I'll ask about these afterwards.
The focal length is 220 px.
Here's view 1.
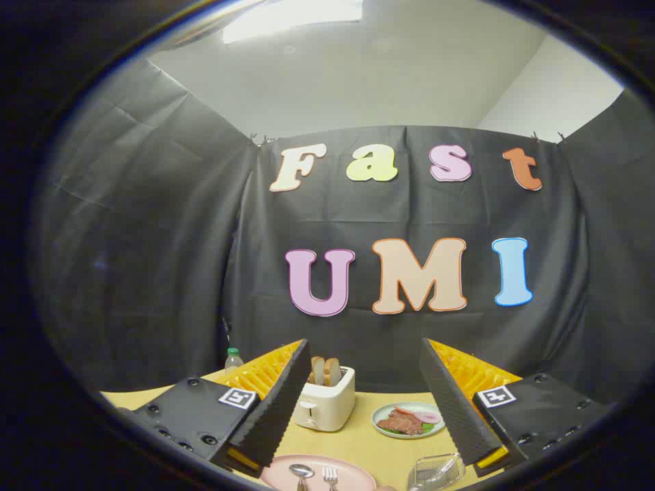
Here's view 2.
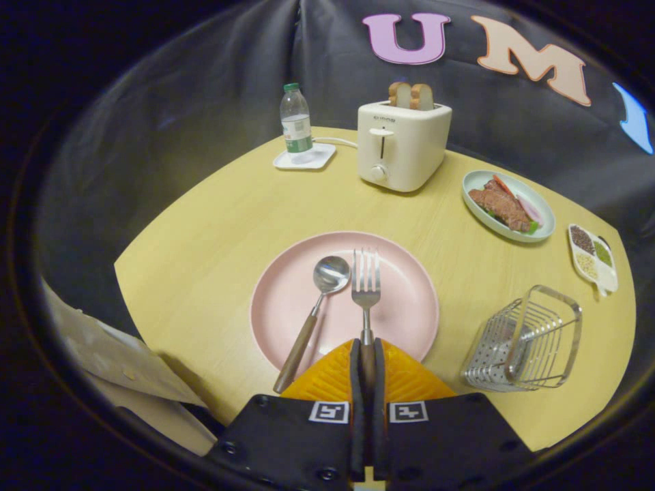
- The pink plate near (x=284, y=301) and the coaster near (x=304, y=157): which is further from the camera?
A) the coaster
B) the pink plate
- A) the coaster
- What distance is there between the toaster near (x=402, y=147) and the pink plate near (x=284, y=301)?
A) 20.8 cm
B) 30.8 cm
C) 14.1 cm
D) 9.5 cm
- B) 30.8 cm
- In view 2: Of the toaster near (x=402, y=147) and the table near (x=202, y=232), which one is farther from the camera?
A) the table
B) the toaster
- A) the table
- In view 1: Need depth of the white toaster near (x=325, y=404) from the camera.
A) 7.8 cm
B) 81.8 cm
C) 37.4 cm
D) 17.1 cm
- C) 37.4 cm
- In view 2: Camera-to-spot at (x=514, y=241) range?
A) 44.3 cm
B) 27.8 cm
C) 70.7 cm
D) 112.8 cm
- B) 27.8 cm
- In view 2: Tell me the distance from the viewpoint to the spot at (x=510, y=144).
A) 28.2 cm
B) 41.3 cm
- B) 41.3 cm
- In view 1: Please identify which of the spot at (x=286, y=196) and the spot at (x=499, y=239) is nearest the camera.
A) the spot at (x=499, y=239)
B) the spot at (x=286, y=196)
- A) the spot at (x=499, y=239)
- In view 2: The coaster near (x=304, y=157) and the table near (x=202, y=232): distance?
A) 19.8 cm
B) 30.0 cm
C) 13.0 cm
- B) 30.0 cm
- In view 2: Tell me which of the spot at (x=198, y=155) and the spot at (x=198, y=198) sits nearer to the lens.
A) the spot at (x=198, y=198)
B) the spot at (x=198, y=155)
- A) the spot at (x=198, y=198)
